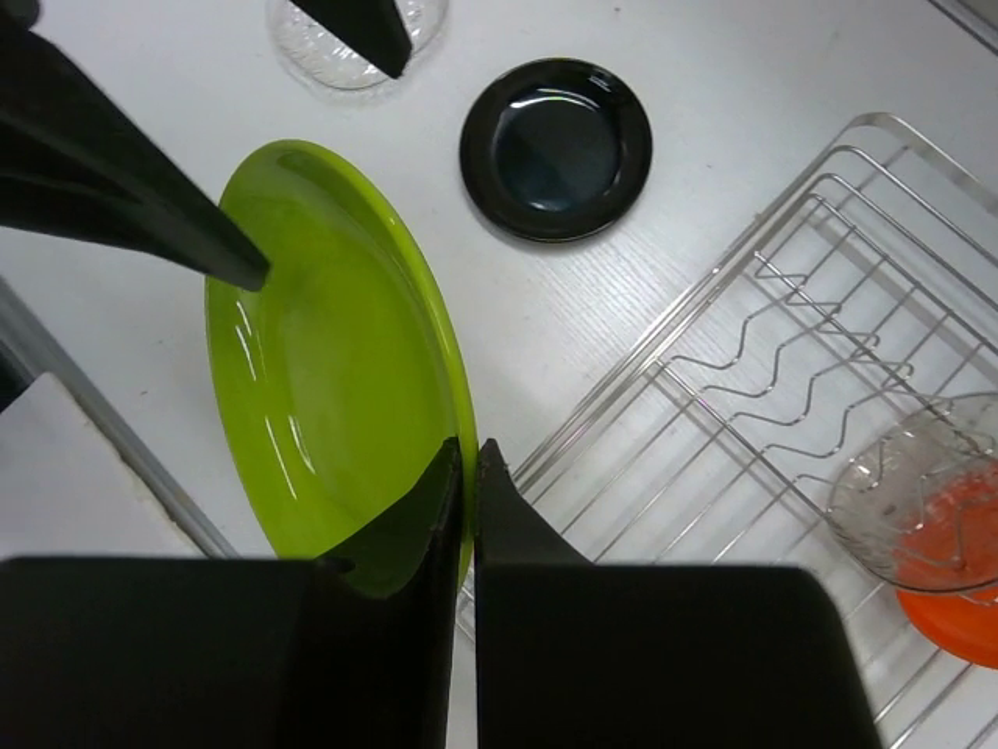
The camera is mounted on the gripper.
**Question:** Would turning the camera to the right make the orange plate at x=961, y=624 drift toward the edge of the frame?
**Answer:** no

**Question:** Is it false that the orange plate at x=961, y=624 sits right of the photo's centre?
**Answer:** no

